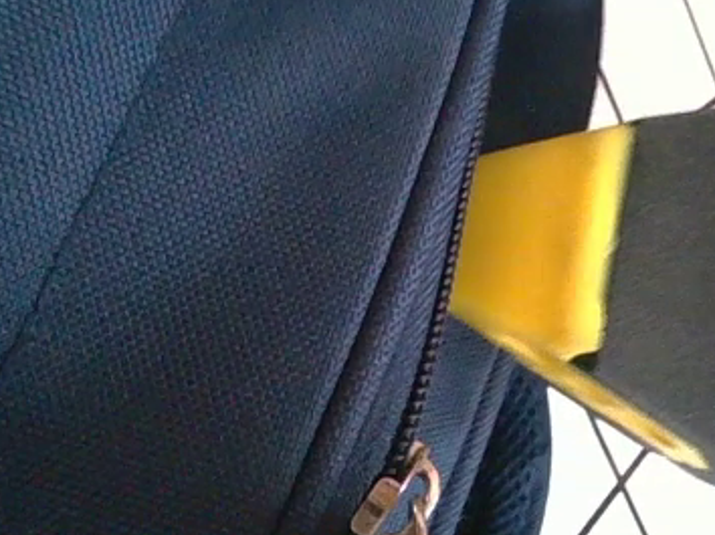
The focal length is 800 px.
Pixel x=481, y=172: how much farther than pixel x=277, y=531 (cm)?
Answer: approximately 3.0 cm
What's the camera's distance to pixel x=47, y=176 (cm)?
Answer: approximately 9.1 cm
How far does the camera sit from pixel x=11, y=97 (cm)?
Answer: approximately 9.0 cm
Give me the depth of pixel x=588, y=324. (Unit: cm)
Answer: approximately 10.7 cm
Work out how far pixel x=481, y=172 is from pixel x=576, y=328. (Unit: cm)
Answer: approximately 2.9 cm
